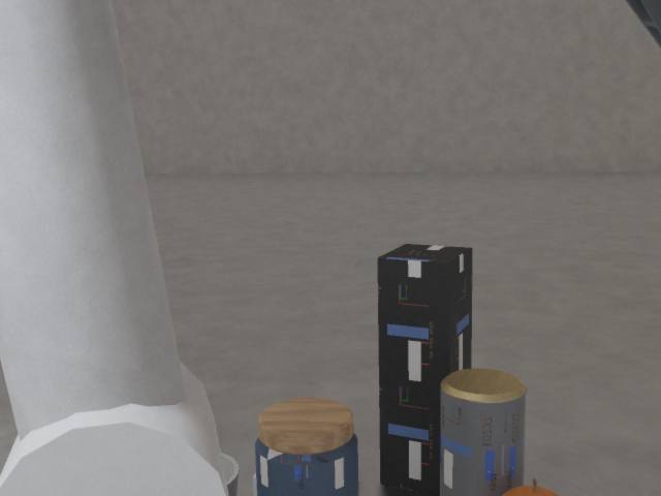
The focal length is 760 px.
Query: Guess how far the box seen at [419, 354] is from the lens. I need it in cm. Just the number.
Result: 64.8
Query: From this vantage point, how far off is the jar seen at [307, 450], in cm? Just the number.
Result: 49.1
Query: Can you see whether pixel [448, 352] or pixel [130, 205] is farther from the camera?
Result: pixel [448, 352]
